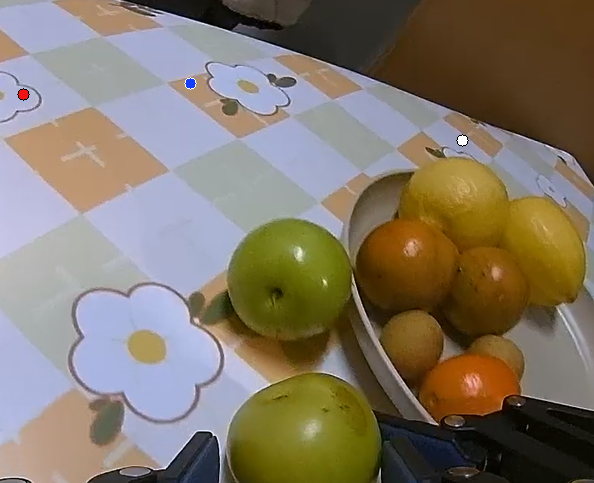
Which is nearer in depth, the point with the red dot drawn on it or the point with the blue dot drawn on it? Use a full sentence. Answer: In this photo, of the point with the red dot drawn on it and the point with the blue dot drawn on it, the one closer to the camera is the point with the red dot drawn on it.
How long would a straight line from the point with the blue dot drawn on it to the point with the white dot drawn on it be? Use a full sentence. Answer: Between the point with the blue dot drawn on it and the point with the white dot drawn on it, the distance is 240 mm.
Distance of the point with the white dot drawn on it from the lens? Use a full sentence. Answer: The z-distance from the camera to the point with the white dot drawn on it is 457 mm.
